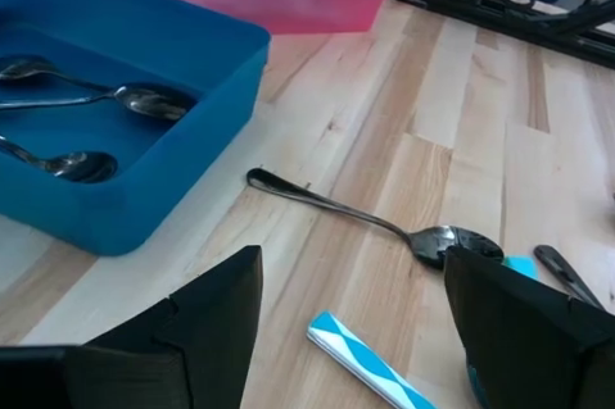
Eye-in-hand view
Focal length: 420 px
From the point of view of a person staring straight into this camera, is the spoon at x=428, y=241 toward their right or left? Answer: left
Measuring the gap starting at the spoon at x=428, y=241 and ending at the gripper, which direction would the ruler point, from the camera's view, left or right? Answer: left
